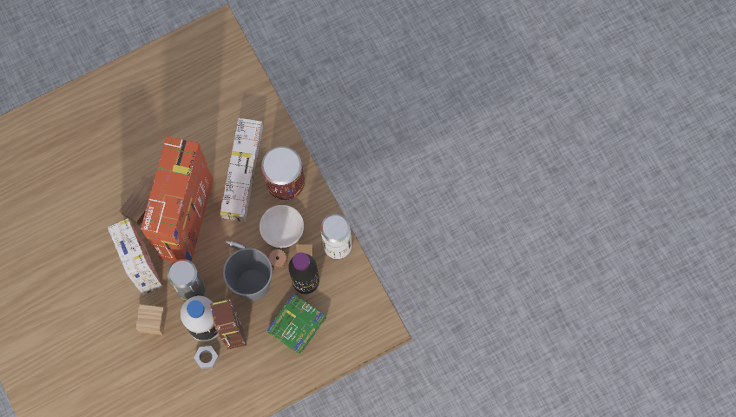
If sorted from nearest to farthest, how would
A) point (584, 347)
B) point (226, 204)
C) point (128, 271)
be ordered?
point (128, 271), point (226, 204), point (584, 347)

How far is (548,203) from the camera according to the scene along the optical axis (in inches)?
133.50

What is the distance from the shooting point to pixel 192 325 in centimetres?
258.9

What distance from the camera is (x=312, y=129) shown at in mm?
3447

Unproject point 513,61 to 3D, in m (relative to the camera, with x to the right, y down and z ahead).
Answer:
(0.349, -0.353, 3.488)

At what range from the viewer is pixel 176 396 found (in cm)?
266.7

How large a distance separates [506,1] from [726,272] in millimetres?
834

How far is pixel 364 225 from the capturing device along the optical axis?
338.2 cm

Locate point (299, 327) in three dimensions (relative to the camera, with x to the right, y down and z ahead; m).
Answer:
(-0.125, 0.219, 2.670)

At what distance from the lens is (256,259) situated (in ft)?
8.765

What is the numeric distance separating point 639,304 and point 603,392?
0.220m

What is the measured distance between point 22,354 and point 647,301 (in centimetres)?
142.7

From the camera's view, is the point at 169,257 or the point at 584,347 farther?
the point at 584,347

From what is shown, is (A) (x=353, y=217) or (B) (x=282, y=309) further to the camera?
(A) (x=353, y=217)

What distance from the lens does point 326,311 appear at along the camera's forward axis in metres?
2.706

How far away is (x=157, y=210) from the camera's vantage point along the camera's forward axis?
99.67 inches

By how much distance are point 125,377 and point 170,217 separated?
0.347 metres

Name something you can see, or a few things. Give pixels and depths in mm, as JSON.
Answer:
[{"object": "bowl", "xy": [281, 226], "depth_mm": 2748}, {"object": "gear", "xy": [279, 256], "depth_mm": 2718}]
